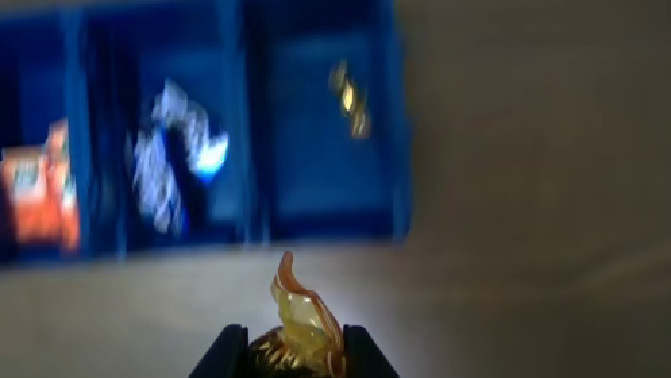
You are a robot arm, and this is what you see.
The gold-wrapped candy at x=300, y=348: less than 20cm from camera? Yes.
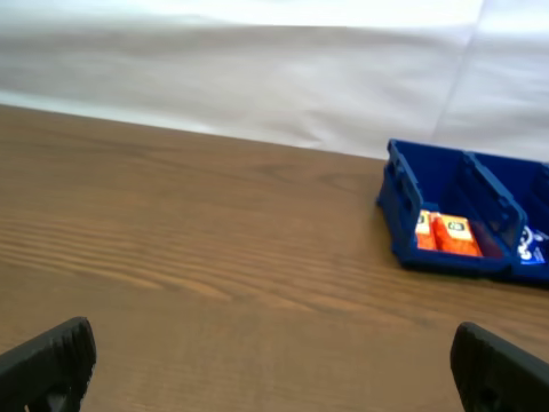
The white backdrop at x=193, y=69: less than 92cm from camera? Yes.
